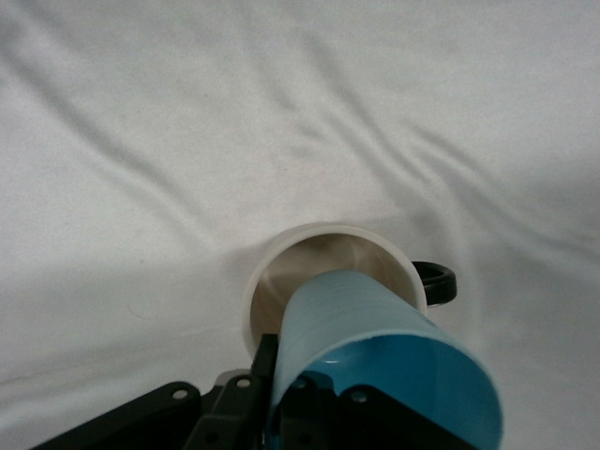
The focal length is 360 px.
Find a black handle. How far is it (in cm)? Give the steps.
Position in the image: (437, 281)
Edge pixels: (431, 262), (445, 303)
Apparent span = sqrt((445 - 431)^2 + (303 - 262)^2) = 43 px
Physical span ≈ 2.7 cm
Depth = focal length * physical span / apparent span = 360 * 2.7 / 43 = 22.6 cm
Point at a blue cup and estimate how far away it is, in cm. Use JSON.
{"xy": [375, 348], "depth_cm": 19.0}
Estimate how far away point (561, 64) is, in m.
0.270
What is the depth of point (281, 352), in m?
0.137
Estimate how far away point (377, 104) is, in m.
0.263
